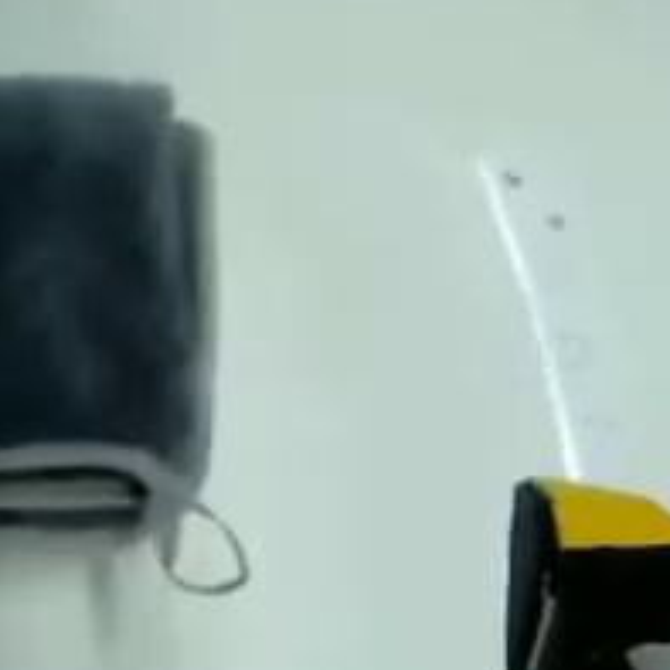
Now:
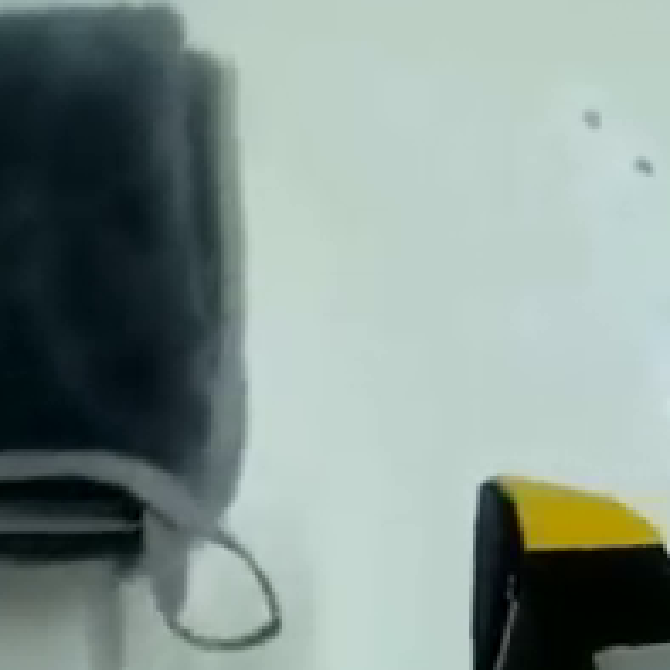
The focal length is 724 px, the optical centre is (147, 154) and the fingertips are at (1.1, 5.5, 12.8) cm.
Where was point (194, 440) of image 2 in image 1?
[180, 434]
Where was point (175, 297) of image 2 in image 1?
[166, 324]
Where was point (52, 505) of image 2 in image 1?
[73, 485]
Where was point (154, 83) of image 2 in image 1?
[149, 154]
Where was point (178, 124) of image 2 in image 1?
[169, 189]
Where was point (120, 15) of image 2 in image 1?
[118, 88]
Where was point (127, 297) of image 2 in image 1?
[129, 324]
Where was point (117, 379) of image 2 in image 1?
[120, 387]
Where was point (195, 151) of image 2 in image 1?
[181, 210]
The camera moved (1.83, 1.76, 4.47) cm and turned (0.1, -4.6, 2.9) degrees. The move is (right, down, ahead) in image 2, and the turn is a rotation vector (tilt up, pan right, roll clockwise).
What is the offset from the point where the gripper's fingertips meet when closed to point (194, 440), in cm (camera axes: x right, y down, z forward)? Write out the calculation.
In image 1: (180, 434)
Lens distortion: significant, but it mostly cancels in the depth
Without the rotation = (180, 434) rotated by (-0.1, 4.6, -2.9) degrees = (253, 434)
Shift in x = 253 − 194 = 59 px
Pixels from centre = 253 − 147 = 106 px
Depth = (focal length × move right − pixels from centre × move ahead) / shift = (724 × 1.83 − 106 × 4.47) / 59 = (1324.92 − 473.82) / 59 = 851.1 / 59 = 14.4 cm
Right of the camera ≈ 1.0 cm
Down from the camera ≈ 6.0 cm
Offset = (right, down, depth) − fingertips = (1.0, 6.0, 14.4) − (1.1, 5.5, 12.8) = (-0.1, 0.5, 1.6) cm
Between the fingers? no
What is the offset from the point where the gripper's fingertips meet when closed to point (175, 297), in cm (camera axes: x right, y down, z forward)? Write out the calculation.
In image 1: (166, 324)
Lens distortion: small
Without the rotation = (166, 324) rotated by (-0.1, 4.6, -2.9) degrees = (233, 324)
Shift in x = 233 − 175 = 58 px
Pixels from centre = 233 − 147 = 86 px
Depth = (focal length × move right − pixels from centre × move ahead) / shift = (724 × 1.83 − 86 × 4.47) / 58 = (1324.92 − 384.42) / 58 = 940.5 / 58 = 16.2 cm
Right of the camera = (x − centre x) × depth / focal length = (175 − 147) × 16.2 / 724 = 0.6 cm
Down from the camera = (y − centre y) × depth / focal length = (297 − 154) × 16.2 / 724 = 3.2 cm
Offset = (right, down, depth) − fingertips = (0.6, 3.2, 16.2) − (1.1, 5.5, 12.8) = (-0.5, -2.3, 3.4) cm
Between the fingers? no
